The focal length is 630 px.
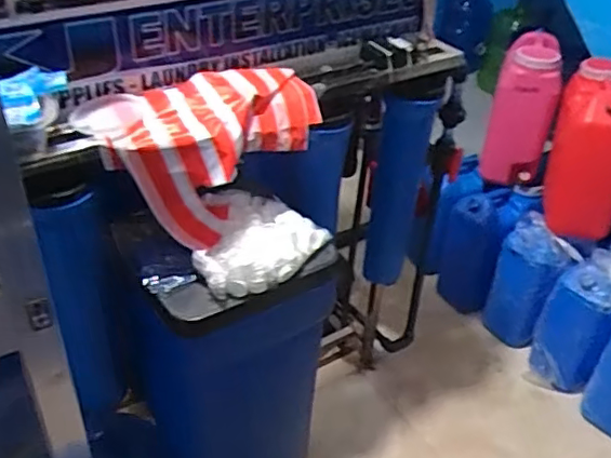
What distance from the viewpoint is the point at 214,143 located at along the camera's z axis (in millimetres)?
956

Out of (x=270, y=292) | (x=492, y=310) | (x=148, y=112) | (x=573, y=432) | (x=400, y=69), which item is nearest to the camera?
(x=148, y=112)

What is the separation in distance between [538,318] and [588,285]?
0.683 ft

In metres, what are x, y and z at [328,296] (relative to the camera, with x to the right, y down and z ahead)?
(0.041, 0.121, 1.130)

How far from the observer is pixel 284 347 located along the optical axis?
1200 millimetres

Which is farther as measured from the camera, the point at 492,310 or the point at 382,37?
the point at 492,310

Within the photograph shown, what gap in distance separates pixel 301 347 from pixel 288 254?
0.788 feet

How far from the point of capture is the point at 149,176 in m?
0.95

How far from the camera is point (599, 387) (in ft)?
5.58

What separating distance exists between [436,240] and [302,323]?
1.04 m

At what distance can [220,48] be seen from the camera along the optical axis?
3.492ft

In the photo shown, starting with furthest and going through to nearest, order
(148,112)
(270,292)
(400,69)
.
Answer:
(400,69), (270,292), (148,112)

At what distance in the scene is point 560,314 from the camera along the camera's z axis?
175.2 cm

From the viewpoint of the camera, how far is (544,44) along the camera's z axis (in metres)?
1.81

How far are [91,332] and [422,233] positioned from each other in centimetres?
89.6

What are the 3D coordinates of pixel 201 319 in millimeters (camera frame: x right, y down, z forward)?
(-163, 142, 991)

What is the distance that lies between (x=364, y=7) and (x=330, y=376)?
110.6 cm

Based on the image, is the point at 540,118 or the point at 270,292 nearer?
the point at 270,292

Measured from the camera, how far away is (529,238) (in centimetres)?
181.6

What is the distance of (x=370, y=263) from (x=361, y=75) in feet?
2.71

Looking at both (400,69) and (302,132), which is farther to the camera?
(400,69)

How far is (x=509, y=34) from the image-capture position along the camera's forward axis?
2737 millimetres

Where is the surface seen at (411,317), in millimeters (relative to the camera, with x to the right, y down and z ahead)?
(303, 252, 1804)
